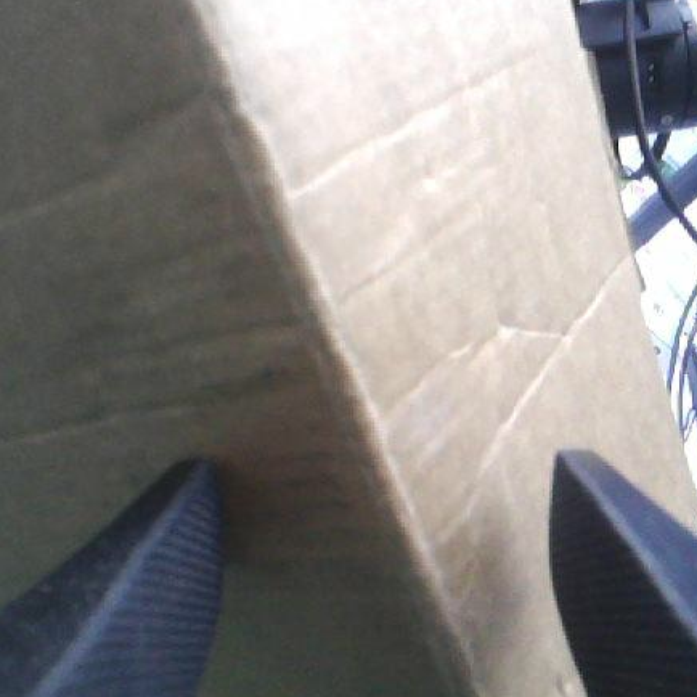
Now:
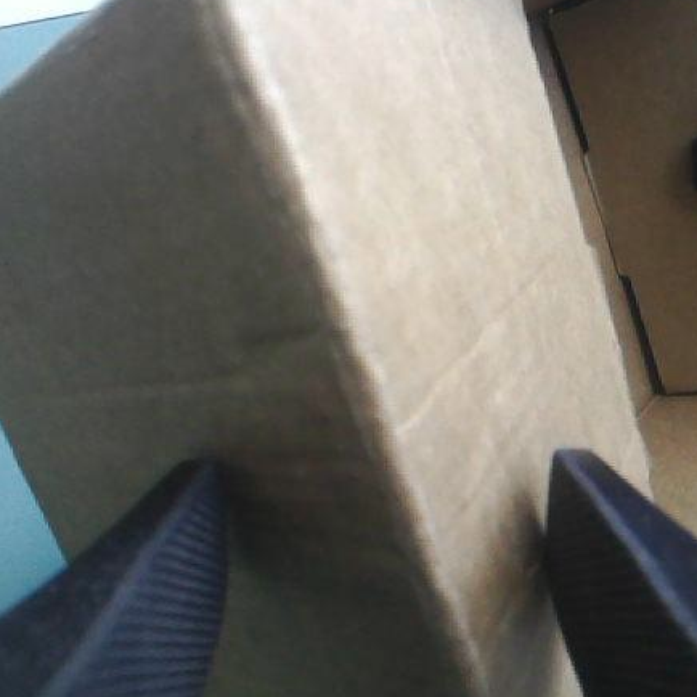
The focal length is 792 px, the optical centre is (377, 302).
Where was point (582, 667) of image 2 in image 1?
on the gripper
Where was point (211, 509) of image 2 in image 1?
on the gripper
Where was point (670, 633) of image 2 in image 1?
on the gripper
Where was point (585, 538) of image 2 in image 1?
on the gripper
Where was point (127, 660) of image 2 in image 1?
on the gripper
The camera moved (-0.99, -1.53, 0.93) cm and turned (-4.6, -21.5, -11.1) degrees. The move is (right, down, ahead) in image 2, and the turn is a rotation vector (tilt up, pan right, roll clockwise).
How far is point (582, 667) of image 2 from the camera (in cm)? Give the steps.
In image 1: it moves with the camera, so can't triangulate
Depth: about 10.4 cm
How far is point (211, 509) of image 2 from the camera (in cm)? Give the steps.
In image 1: it moves with the camera, so can't triangulate
Depth: about 10.8 cm
